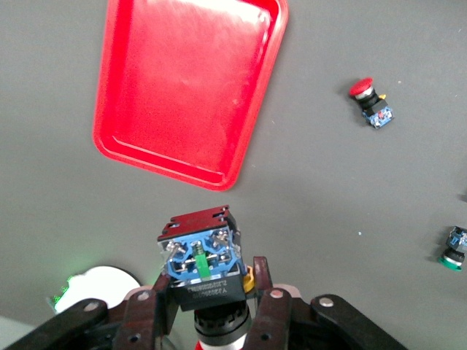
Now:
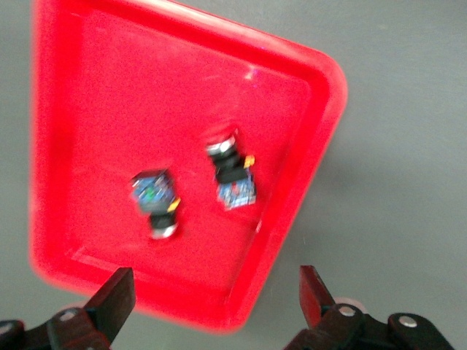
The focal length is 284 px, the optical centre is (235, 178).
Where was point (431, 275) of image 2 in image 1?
[359, 142]
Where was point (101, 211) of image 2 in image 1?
[140, 105]
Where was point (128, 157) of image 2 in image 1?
[160, 65]
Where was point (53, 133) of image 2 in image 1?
[115, 46]
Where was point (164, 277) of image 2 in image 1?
[181, 156]
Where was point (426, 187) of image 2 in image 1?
[347, 76]
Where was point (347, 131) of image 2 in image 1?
[294, 39]
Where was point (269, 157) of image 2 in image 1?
[248, 59]
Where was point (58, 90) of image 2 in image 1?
[120, 18]
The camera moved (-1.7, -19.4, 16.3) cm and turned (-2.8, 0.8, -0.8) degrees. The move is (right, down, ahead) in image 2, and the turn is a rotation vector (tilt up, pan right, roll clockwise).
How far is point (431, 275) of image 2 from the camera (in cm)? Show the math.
Match in image 1: (359, 142)
Lens distortion: small
With the camera's turn undone = (359, 142) rotated by (2.8, -0.8, 0.8) degrees = (356, 130)
Parallax in y = 130 − 275 = -145 px
Pixels from centre = 130 − 178 = -48 px
Depth = (focal length × move down − pixels from centre × move ahead) ÷ parallax = (284 × (-19.4) − (-48) × 16.3) ÷ (-145) = (-5509.6 − (-782.4)) ÷ (-145) = -4727.2 ÷ (-145) = 32.6 cm
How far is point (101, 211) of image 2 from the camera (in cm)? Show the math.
Match in image 1: (140, 105)
Lens distortion: small
With the camera's turn undone = (140, 105) rotated by (2.8, -0.8, 0.8) degrees = (135, 88)
Parallax in y = 88 − 211 = -123 px
Pixels from centre = 88 − 178 = -90 px
Depth = (focal length × move down − pixels from centre × move ahead) ÷ parallax = (284 × (-19.4) − (-90) × 16.3) ÷ (-123) = (-5509.6 − (-1467)) ÷ (-123) = -4042.6 ÷ (-123) = 32.9 cm
